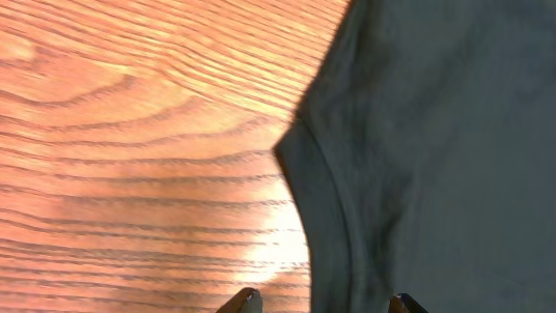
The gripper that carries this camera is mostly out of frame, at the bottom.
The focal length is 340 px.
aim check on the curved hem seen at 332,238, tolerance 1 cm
No.
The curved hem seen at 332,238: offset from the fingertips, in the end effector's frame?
Right 0.3 cm, down 2.5 cm, forward 6.9 cm.
